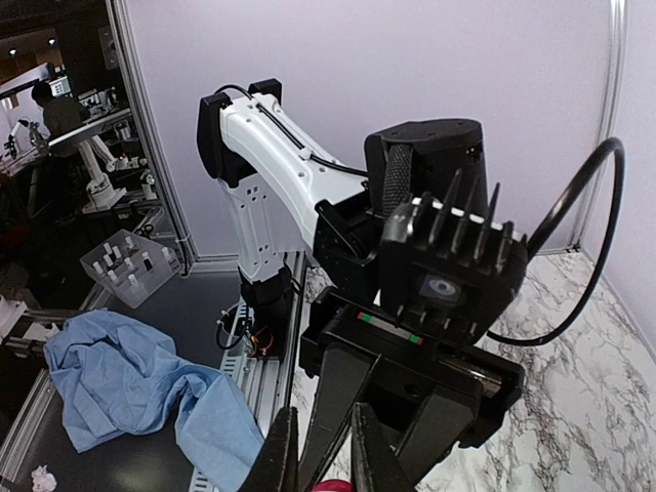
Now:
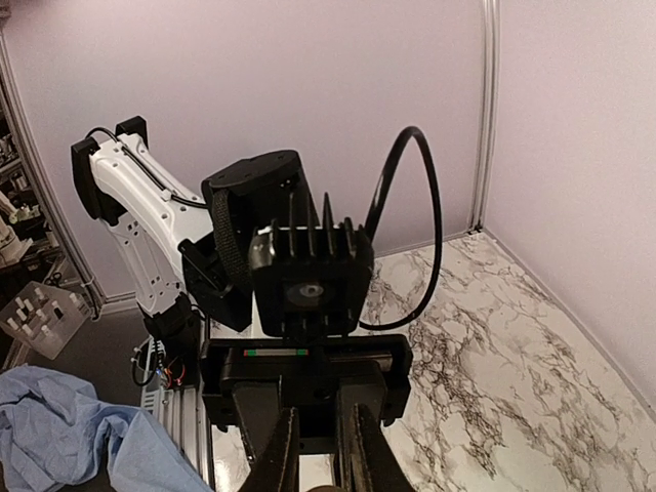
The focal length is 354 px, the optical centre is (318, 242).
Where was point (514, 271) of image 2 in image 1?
[606, 297]
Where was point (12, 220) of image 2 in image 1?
[109, 169]
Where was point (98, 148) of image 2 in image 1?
[231, 103]
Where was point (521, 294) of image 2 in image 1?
[609, 323]
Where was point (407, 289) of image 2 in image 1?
hidden
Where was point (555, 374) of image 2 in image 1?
[628, 411]
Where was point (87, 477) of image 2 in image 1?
[151, 429]
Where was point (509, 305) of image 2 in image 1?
[597, 332]
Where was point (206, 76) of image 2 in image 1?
[335, 52]
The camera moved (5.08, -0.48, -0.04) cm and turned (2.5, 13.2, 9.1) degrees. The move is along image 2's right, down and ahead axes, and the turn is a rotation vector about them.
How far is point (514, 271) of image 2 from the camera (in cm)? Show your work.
Match in image 1: (606, 297)
Lens distortion: too large to triangulate
Depth ≈ 72.7 cm
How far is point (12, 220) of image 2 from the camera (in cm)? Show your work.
Match in image 1: (109, 169)
Lens distortion: too large to triangulate
Depth ≈ 94.8 cm
